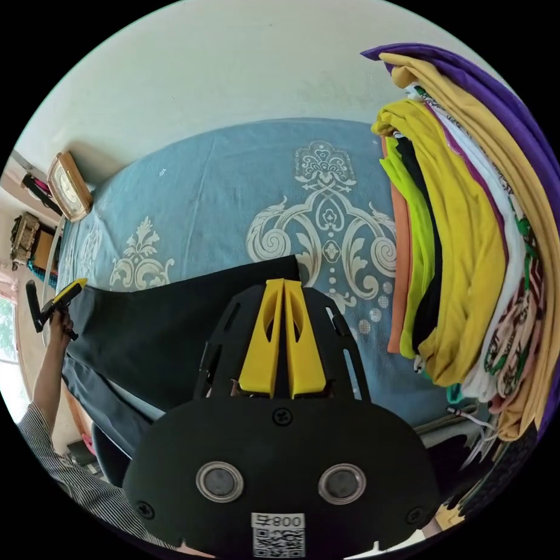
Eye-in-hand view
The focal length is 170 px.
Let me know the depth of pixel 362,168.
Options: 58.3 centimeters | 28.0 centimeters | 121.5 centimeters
28.0 centimeters
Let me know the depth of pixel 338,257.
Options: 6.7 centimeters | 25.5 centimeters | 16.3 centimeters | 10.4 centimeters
25.5 centimeters
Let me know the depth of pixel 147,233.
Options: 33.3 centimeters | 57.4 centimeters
33.3 centimeters
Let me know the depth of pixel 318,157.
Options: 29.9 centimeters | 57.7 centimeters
29.9 centimeters
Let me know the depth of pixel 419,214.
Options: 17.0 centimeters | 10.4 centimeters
17.0 centimeters
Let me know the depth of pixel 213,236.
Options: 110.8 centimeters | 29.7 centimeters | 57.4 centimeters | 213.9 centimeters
29.7 centimeters
